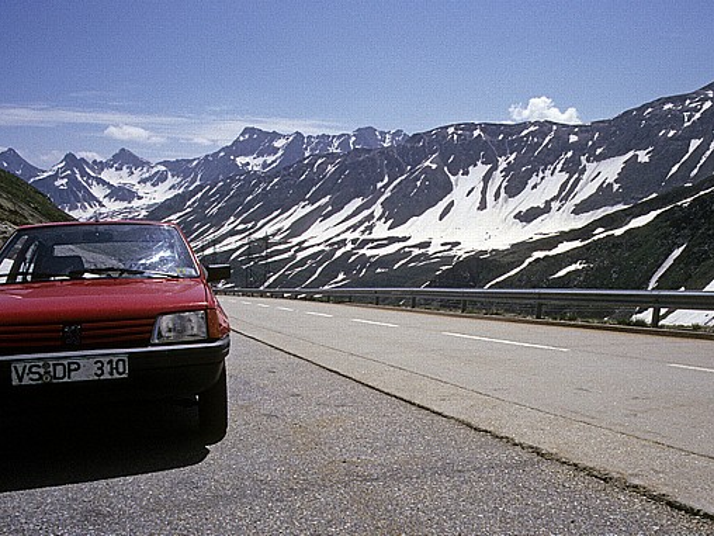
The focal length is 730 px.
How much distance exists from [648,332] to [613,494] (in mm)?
11159

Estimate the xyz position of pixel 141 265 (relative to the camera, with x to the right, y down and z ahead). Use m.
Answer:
(-1.68, -0.02, 5.79)

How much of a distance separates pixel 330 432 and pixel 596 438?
178 centimetres

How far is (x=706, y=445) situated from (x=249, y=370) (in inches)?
208

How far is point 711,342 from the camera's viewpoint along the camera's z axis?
11.9 metres

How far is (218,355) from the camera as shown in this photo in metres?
4.66

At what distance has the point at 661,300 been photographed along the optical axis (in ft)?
47.6

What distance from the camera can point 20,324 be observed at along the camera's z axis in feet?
14.4

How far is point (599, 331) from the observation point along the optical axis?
14427 millimetres

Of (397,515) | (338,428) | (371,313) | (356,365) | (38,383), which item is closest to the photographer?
(397,515)

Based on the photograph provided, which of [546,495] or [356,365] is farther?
[356,365]

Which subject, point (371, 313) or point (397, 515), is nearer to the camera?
point (397, 515)

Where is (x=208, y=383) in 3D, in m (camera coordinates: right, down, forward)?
(-0.94, 0.73, 4.67)

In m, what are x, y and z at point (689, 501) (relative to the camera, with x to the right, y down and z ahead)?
(1.56, 1.10, 3.34)

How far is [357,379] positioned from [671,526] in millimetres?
4743

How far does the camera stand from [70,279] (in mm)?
5575

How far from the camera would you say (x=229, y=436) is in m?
5.01

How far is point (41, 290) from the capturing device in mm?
5119

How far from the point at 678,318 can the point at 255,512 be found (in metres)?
55.1

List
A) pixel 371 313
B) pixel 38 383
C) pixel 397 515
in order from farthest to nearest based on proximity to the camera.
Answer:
pixel 371 313, pixel 38 383, pixel 397 515

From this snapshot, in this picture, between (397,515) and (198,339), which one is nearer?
(397,515)

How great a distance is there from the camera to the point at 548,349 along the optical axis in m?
10.6

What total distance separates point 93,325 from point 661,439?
3.67 meters
